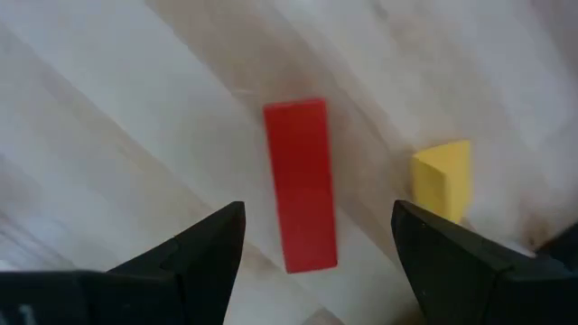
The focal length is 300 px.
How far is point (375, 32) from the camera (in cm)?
12.2
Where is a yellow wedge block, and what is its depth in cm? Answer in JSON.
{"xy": [444, 177], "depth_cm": 12.6}
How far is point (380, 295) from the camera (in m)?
0.16
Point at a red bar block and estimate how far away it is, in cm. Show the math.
Location: (300, 184)
Opposite edges: (274, 189), (332, 182)
Size in pixels = √((332 − 274)² + (189 − 182)²) = 58 px
Real size ≈ 2.5 cm
Depth = focal length × real size / size in pixels = 300 × 2.5 / 58 = 12.9 cm
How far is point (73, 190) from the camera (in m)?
0.13
